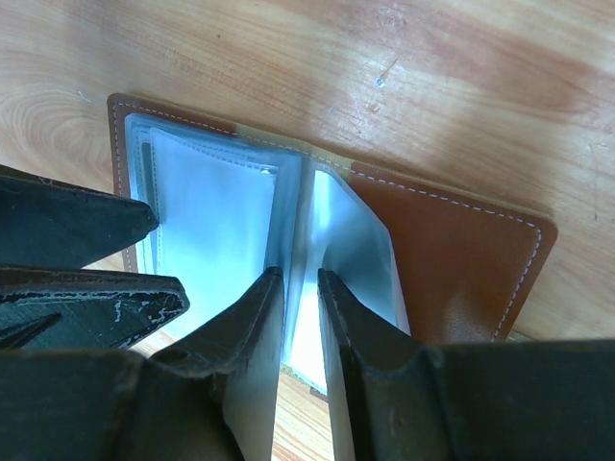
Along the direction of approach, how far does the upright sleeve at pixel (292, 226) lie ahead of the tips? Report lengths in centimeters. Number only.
0.8
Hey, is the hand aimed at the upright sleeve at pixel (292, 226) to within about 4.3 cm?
Yep.
